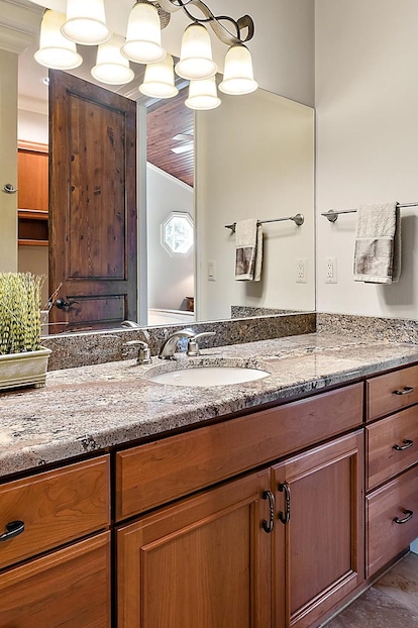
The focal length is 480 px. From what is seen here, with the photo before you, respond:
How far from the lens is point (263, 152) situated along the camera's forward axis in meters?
2.13

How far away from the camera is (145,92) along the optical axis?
5.34 ft

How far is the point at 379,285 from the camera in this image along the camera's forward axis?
205 cm

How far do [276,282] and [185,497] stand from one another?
4.33 feet

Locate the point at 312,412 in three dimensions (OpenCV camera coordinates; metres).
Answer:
(0.28, 0.27, 1.36)

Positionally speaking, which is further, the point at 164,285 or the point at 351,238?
the point at 351,238

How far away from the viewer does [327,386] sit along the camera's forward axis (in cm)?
139

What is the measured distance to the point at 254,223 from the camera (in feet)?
7.04

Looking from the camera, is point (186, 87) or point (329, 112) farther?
point (329, 112)

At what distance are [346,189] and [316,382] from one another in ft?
3.77

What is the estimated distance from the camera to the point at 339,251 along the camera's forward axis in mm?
2193

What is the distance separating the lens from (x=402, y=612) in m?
1.67

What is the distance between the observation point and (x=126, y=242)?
5.38 ft

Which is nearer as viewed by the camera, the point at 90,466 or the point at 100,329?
the point at 90,466

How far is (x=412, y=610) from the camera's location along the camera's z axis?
1.68 metres

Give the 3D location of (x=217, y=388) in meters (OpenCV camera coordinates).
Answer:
(0.02, 0.19, 1.23)

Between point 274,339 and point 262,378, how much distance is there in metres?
0.73

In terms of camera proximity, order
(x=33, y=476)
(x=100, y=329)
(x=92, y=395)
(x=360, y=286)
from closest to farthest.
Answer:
1. (x=33, y=476)
2. (x=92, y=395)
3. (x=100, y=329)
4. (x=360, y=286)

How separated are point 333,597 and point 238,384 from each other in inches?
29.1

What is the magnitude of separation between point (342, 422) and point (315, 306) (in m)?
0.90

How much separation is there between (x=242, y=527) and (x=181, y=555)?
19 cm

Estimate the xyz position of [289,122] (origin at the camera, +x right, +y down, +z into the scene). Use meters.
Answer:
(0.37, -0.88, 2.20)

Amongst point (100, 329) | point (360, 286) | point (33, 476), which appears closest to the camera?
point (33, 476)
